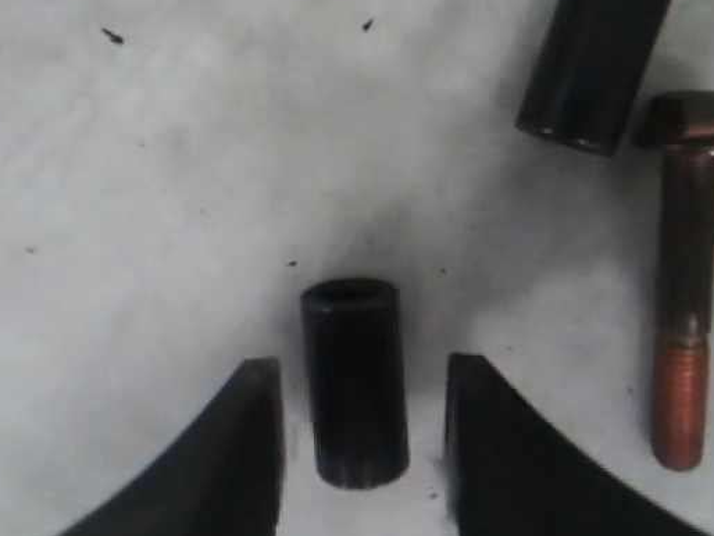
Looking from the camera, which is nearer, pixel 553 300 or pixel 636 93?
pixel 636 93

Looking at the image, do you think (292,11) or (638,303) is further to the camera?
(638,303)

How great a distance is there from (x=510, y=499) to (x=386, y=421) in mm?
49

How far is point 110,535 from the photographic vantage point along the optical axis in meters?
0.070

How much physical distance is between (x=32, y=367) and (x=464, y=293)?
84 mm

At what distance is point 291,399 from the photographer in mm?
140

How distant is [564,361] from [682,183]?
0.043m

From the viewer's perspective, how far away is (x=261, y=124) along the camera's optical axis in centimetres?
12.7

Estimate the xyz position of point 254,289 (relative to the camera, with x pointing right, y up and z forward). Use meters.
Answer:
(-0.020, -0.004, 0.134)

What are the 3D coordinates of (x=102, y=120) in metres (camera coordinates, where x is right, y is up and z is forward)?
(-0.046, 0.027, 0.123)

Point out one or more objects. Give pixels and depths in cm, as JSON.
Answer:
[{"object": "sleeve", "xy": [356, 385], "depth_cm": 12.4}]

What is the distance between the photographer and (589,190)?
13.7 cm

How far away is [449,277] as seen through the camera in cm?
13.8

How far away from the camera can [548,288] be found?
14.1 centimetres

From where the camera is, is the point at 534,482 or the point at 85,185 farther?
the point at 85,185

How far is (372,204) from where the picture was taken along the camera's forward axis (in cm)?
13.2

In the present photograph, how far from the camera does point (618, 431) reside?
15.0 centimetres

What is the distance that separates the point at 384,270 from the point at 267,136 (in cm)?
3.5
